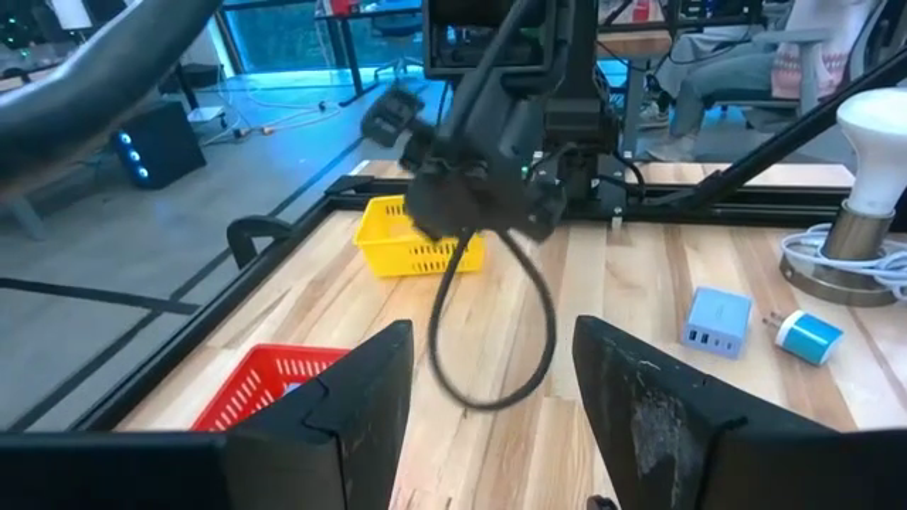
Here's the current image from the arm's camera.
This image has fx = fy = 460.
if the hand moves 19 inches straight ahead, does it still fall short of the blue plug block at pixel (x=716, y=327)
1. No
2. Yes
1. No
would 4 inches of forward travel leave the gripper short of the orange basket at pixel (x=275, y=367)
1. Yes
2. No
1. Yes
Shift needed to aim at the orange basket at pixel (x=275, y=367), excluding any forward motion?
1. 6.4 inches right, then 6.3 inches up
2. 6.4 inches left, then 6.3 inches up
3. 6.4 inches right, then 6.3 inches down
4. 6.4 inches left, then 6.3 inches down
4. 6.4 inches left, then 6.3 inches down
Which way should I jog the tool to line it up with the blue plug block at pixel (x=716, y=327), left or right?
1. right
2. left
1. right
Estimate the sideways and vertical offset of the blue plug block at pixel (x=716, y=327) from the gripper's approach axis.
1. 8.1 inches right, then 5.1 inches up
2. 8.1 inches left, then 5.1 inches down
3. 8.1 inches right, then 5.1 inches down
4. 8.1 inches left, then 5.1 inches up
3. 8.1 inches right, then 5.1 inches down
